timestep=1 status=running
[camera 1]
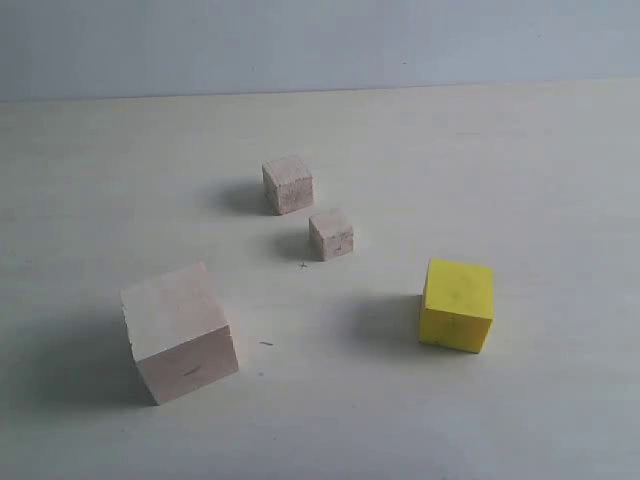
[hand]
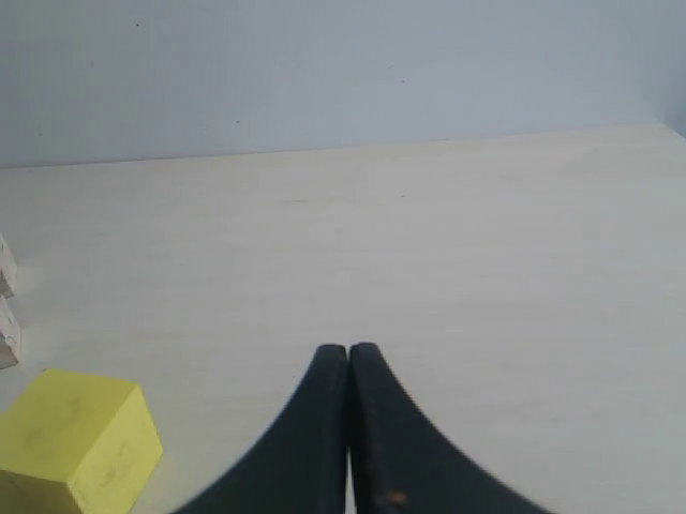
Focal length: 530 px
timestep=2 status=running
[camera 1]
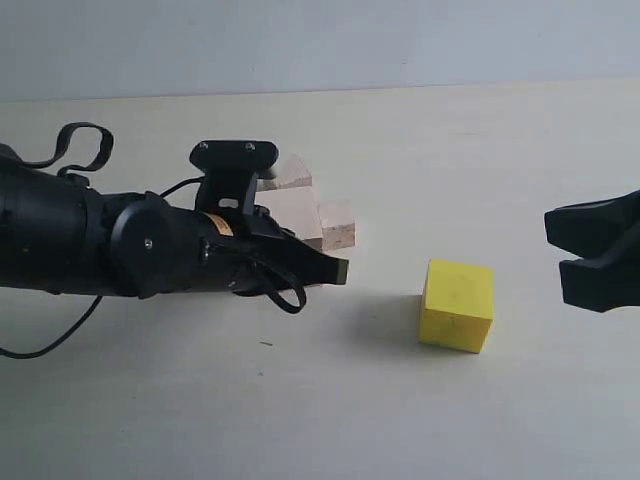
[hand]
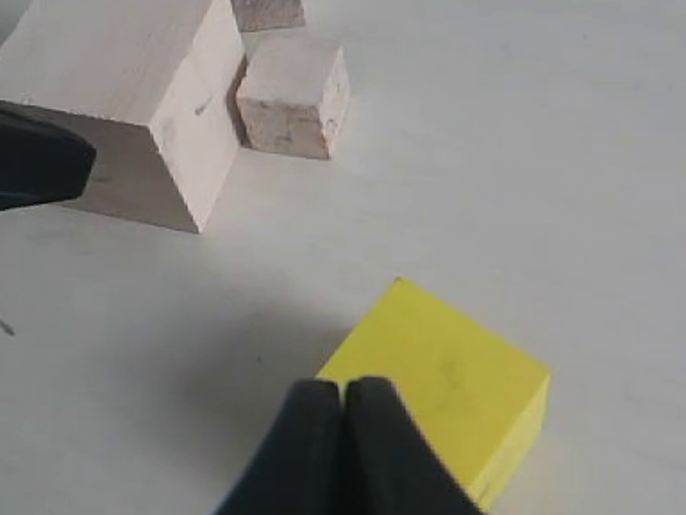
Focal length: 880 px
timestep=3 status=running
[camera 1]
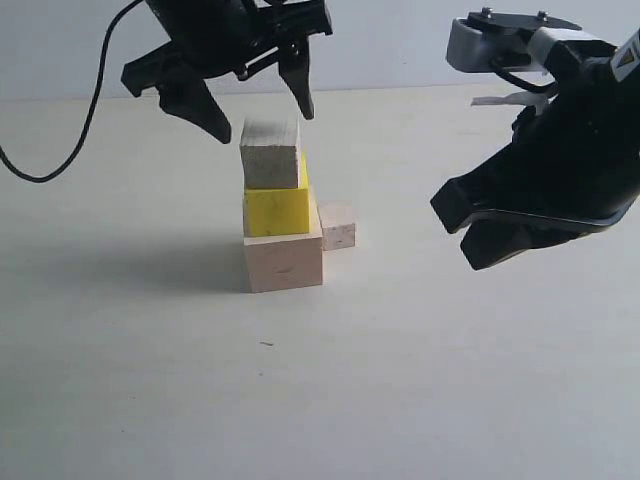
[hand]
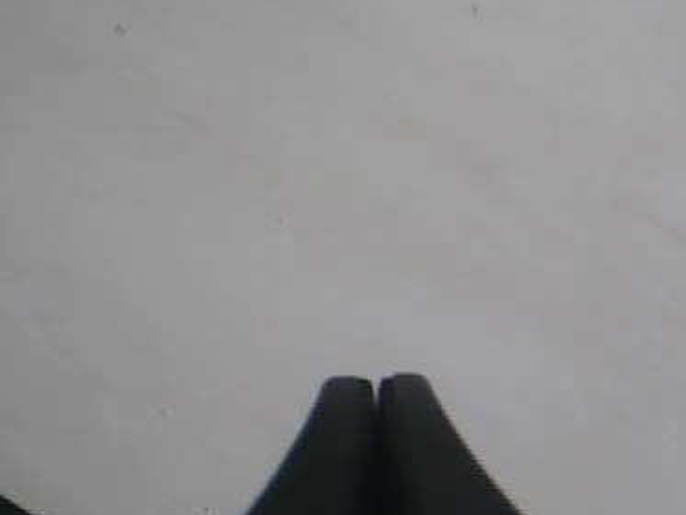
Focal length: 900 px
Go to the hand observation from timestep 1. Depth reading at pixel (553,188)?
55.9cm from the camera.
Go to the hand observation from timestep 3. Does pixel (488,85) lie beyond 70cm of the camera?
nope
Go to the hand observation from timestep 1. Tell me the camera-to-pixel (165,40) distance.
Roughly 59.9cm from the viewpoint.
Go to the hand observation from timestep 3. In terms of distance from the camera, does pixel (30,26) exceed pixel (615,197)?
yep
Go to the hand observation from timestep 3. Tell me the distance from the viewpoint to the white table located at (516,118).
Roughly 29.9cm from the viewpoint.
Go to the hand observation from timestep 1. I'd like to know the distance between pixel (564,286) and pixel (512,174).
approx 19.8cm
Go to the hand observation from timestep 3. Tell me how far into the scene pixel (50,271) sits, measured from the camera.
Pixel (50,271) sits about 35.4cm away.
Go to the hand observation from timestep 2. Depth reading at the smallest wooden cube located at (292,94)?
It's about 37.8cm away.
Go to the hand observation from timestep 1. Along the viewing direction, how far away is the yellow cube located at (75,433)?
It's 25.9cm away.
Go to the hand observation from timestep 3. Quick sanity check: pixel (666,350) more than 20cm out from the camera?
yep
